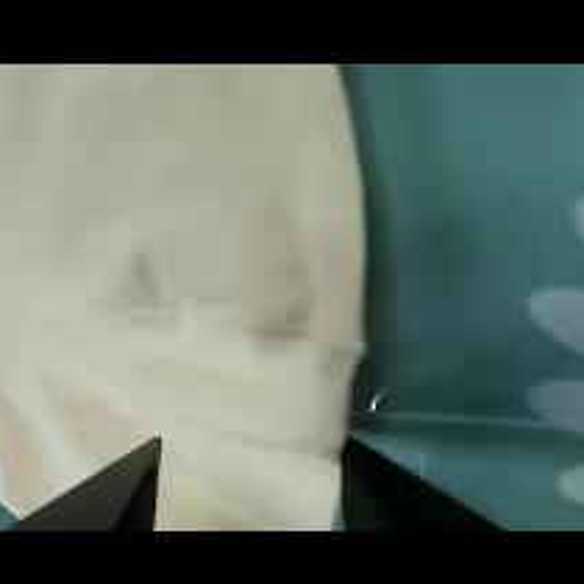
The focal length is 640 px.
- I want to know how far the surface at column 457, row 310 is from the camera.
a) 67 mm b) 146 mm c) 694 mm d) 319 mm
- b)
- I want to know how far the surface at column 526, row 282 is from the camera.
a) 226 mm b) 134 mm
- b)
- I want to know how far the surface at column 554, row 287 is from the camera.
a) 200 mm b) 132 mm
- b)
- I want to know how far the surface at column 29, row 209 is from the camera.
a) 212 mm b) 389 mm c) 115 mm d) 63 mm
- a)
- I want to know how far the surface at column 552, row 312 is from the camera.
a) 135 mm b) 62 mm
- a)
- I want to know how far the surface at column 476, row 237 is from the camera.
a) 85 mm b) 215 mm c) 344 mm d) 135 mm
- d)
